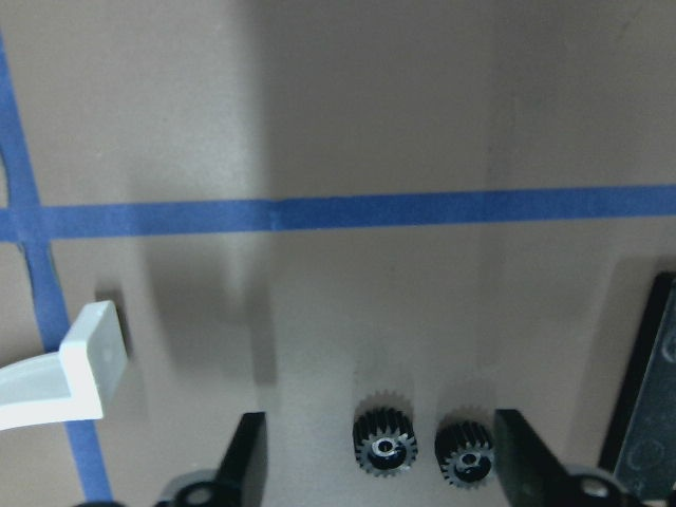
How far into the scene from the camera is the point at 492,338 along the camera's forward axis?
0.538 ft

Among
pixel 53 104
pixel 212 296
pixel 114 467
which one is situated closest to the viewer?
pixel 53 104

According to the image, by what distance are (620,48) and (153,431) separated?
0.618ft

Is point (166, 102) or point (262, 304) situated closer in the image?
point (166, 102)

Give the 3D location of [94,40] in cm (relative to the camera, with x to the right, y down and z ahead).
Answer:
(-6.5, -5.5, 12.7)

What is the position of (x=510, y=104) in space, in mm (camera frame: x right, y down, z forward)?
(48, -42, 138)

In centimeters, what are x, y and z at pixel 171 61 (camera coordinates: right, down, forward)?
(-4.5, -5.1, 12.9)

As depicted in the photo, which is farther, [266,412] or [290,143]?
[266,412]

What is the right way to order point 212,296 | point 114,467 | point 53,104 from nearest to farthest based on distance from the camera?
point 53,104 → point 212,296 → point 114,467

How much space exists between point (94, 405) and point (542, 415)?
14.8 cm

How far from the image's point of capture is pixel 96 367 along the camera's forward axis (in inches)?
5.32

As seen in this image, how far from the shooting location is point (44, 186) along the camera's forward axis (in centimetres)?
13.8

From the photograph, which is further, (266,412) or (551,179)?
(266,412)

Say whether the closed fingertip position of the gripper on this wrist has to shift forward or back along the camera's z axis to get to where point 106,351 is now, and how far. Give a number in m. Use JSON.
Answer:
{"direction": "back", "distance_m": 0.018}

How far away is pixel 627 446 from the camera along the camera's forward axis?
0.170 meters

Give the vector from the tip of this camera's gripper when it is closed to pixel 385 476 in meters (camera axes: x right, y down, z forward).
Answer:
(0.004, 0.025, 0.021)

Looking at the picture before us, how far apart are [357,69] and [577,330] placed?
11.1cm

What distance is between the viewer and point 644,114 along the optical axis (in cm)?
14.1

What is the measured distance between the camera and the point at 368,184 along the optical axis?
0.144 m

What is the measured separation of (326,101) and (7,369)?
0.127 m

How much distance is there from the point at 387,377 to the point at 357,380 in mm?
10

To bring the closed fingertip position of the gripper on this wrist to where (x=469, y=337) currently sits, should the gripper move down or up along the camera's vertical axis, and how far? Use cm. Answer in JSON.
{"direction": "up", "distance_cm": 3.0}

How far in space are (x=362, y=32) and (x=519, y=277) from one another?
0.088 meters

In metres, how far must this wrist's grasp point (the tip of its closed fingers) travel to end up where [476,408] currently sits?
0.038

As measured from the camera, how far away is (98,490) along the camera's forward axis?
0.176 meters

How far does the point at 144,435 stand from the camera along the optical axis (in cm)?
16.9

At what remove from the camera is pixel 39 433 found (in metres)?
0.167
